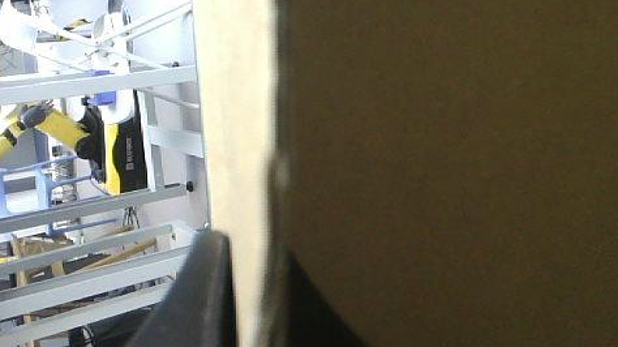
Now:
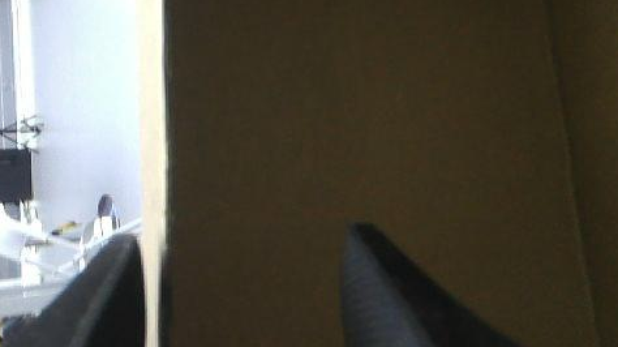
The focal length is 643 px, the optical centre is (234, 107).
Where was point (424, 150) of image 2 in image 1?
out of view
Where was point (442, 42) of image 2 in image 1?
out of view
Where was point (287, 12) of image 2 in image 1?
out of view
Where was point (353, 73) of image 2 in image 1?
out of view
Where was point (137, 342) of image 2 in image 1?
on the gripper
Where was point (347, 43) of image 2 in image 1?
out of view
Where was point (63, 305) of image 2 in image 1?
on the gripper
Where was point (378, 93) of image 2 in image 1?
out of view
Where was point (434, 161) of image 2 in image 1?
out of view
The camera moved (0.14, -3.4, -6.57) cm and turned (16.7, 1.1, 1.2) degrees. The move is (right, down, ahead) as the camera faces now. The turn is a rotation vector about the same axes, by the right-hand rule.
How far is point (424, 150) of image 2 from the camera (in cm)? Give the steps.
Match in image 1: out of view, so can't triangulate
Estimated depth ≈ 17.0 cm
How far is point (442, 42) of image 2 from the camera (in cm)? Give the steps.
Match in image 1: out of view, so can't triangulate
Estimated depth ≈ 17.6 cm
